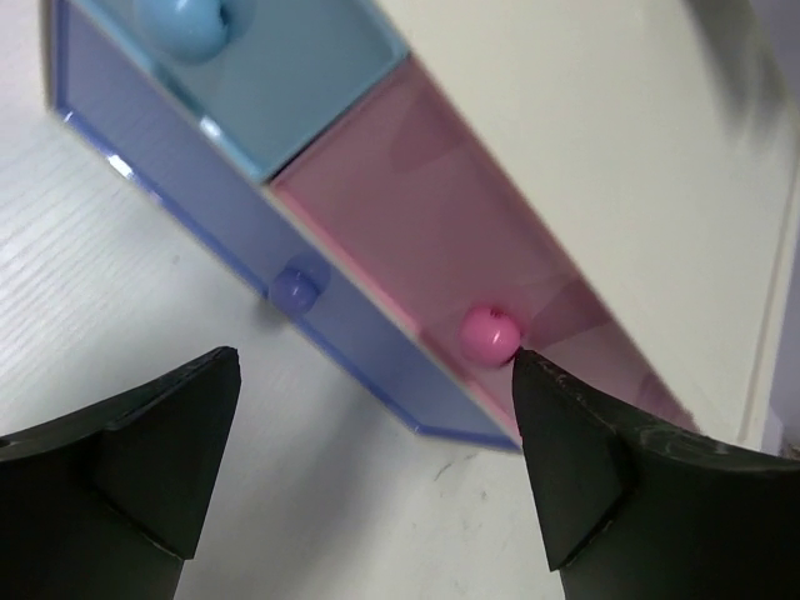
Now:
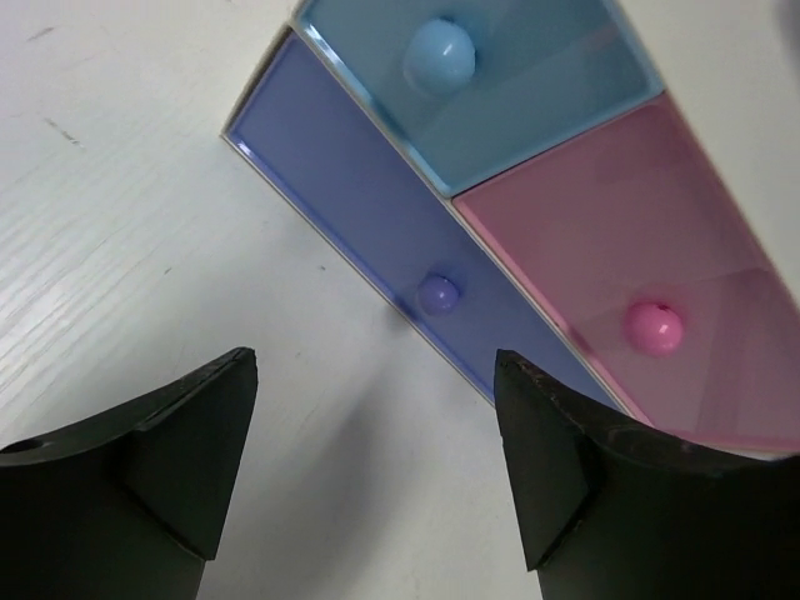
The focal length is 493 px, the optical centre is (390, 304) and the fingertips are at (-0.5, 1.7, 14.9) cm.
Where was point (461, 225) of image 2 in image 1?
[284, 217]
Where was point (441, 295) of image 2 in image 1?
[294, 291]
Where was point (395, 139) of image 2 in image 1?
[188, 114]
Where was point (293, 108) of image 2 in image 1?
[95, 76]
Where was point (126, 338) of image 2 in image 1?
out of view
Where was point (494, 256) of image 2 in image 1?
[328, 252]
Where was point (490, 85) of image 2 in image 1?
[253, 45]
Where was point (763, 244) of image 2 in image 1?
[564, 247]
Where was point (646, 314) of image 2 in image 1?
[478, 320]
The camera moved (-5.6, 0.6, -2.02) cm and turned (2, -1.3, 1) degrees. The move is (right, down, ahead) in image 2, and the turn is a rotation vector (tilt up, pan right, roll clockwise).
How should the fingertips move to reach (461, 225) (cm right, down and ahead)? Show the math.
In image 1: (284, 217)
Lens distortion: small
Without the rotation = (284, 217) rotated by (-2, 1.3, -1) degrees = (295, 237)
Disparity in x = 295 - 461 = -166 px
Pixels from centre = 295 - 390 = -95 px
Depth = (focal length * move right - pixels from centre * move ahead) / disparity = (493 * (-5.6) - (-95) * (-2.02)) / (-166) = (-2760.8 - 191.9) / (-166) = -2952.7 / (-166) = 17.8 cm
Right of the camera = (x - centre x) * depth / focal length = (461 - 390) * 17.8 / 493 = 2.6 cm
Down from the camera = (y - centre y) * depth / focal length = (225 - 304) * 17.8 / 493 = -2.9 cm
Offset = (right, down, depth) - fingertips = (2.6, -2.9, 17.8) - (-0.5, 1.7, 14.9) = (3.1, -4.6, 2.9) cm
Between the fingers? no
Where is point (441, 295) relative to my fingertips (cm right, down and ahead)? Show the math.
In image 1: (294, 291)
Lens distortion: small
Without the rotation = (294, 291) rotated by (-2, 1.3, -1) degrees = (306, 310)
Disparity in x = 306 - 441 = -135 px
Pixels from centre = 306 - 390 = -84 px
Depth = (focal length * move right - pixels from centre * move ahead) / disparity = (493 * (-5.6) - (-84) * (-2.02)) / (-135) = (-2760.8 - 169.68) / (-135) = -2930.48 / (-135) = 21.7 cm
Right of the camera = (x - centre x) * depth / focal length = (441 - 390) * 21.7 / 493 = 2.2 cm
Down from the camera = (y - centre y) * depth / focal length = (295 - 304) * 21.7 / 493 = -0.4 cm
Offset = (right, down, depth) - fingertips = (2.2, -0.4, 21.7) - (-0.5, 1.7, 14.9) = (2.7, -2.1, 6.8) cm
Between the fingers? no
